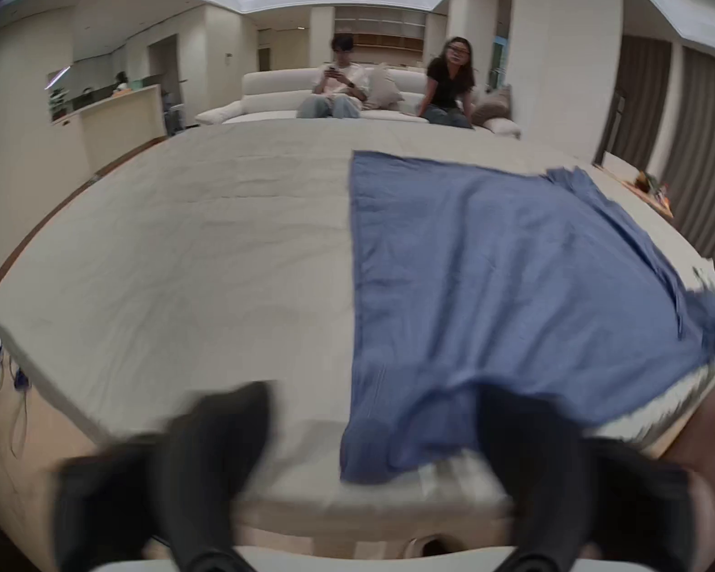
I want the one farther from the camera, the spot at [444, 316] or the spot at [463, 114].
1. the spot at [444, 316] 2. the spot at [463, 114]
2.
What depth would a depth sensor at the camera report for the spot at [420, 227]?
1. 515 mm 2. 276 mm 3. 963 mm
2.
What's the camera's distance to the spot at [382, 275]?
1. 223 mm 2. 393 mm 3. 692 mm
1.
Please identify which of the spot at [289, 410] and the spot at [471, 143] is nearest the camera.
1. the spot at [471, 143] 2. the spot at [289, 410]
2.
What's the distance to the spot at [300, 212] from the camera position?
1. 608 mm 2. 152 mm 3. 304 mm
3.
